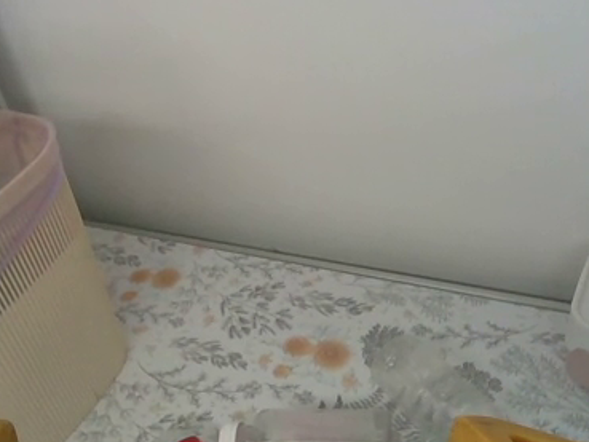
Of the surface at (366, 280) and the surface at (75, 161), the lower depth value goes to the surface at (366, 280).
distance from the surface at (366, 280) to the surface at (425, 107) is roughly 8.9 inches
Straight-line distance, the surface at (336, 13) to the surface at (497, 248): 13.0 inches.
